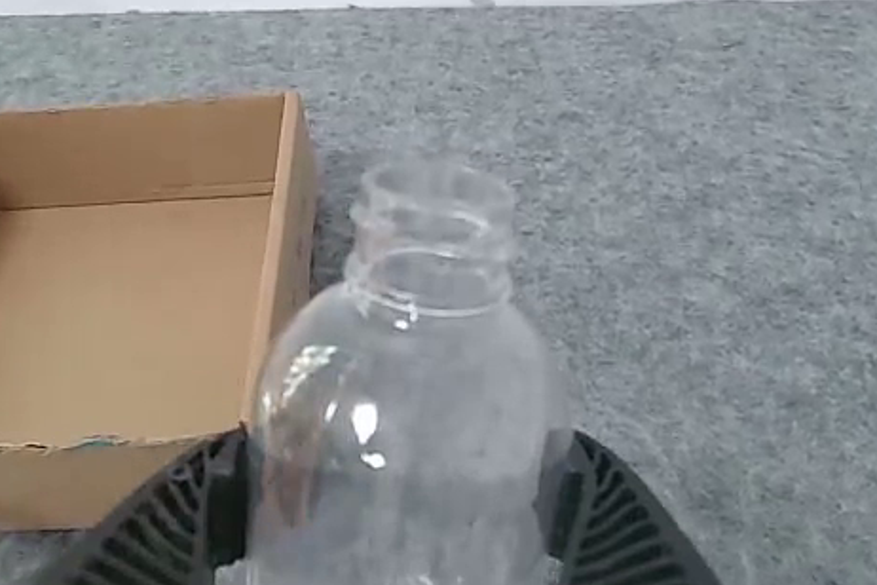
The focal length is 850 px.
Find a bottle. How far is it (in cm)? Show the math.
Location: (405, 407)
Endpoints: (249, 446), (543, 453)
Size in the image = sqrt((543 - 249)**2 + (453 - 446)**2) = 294 px
Actual size ~ 4.1 cm
Distance from the camera = focal length * actual size / size in the image = 850 * 4.1 / 294 = 11.9 cm
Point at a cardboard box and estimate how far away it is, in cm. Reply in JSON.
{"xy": [46, 299], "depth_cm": 33.1}
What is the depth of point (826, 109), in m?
0.364
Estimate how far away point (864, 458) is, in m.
0.254
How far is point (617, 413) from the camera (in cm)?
27.2
